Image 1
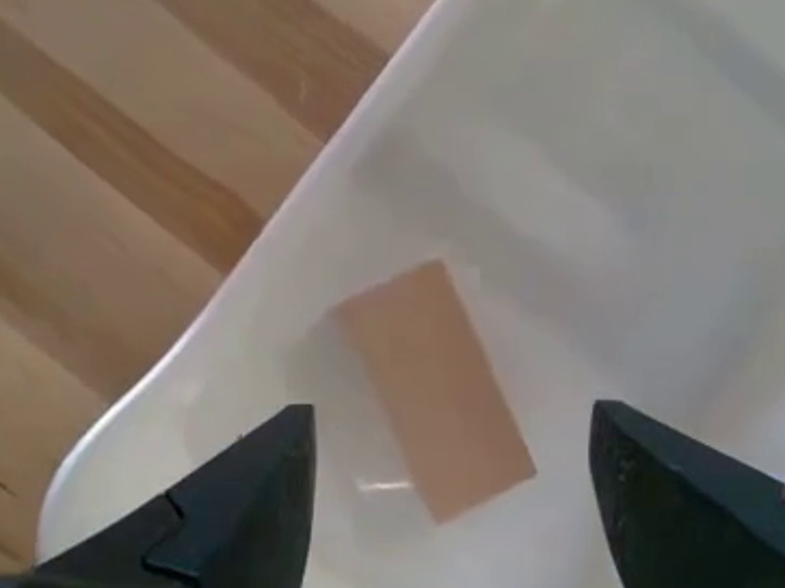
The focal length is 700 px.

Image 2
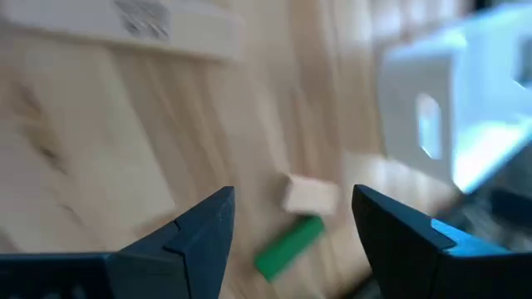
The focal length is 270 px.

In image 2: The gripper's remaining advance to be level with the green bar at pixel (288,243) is 11.1 cm.
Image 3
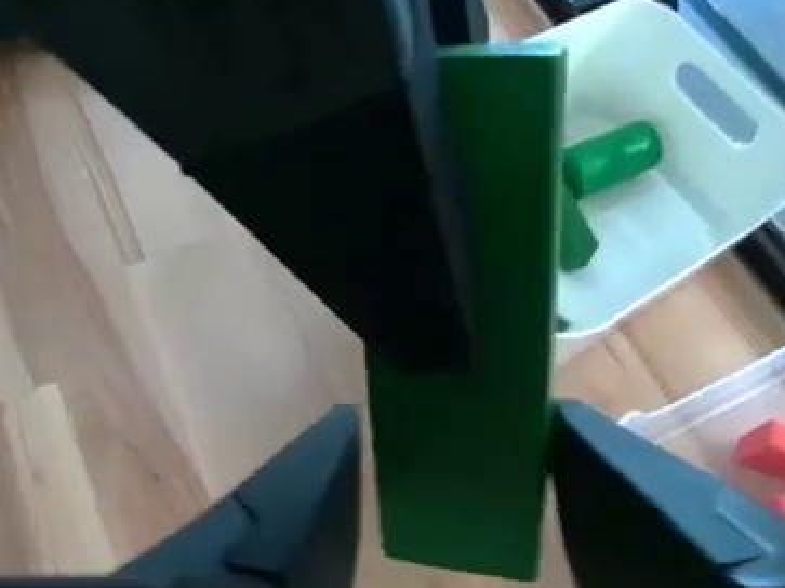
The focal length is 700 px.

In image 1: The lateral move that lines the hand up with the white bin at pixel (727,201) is 8.7 cm right.
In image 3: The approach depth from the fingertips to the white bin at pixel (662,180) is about 33.3 cm.
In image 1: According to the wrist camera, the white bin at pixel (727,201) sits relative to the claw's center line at 1.4 cm up.
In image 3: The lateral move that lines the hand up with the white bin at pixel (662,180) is 15.4 cm right.
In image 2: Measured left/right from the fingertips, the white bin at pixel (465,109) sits 25.9 cm right.
